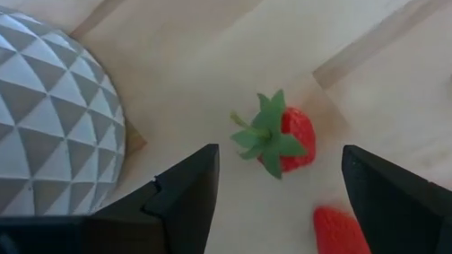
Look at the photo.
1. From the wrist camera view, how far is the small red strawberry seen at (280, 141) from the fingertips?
0.036 metres from the fingertips.
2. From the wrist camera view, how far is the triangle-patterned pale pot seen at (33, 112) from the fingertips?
0.096 metres from the fingertips.
